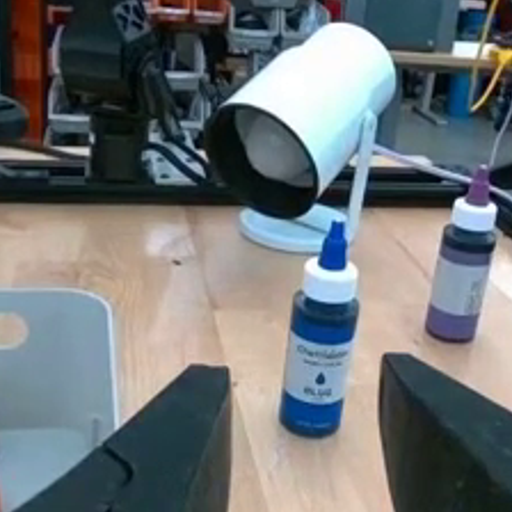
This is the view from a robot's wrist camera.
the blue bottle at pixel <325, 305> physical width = 0.031 metres
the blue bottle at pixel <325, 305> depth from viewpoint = 0.355 metres
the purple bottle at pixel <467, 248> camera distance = 0.455 metres
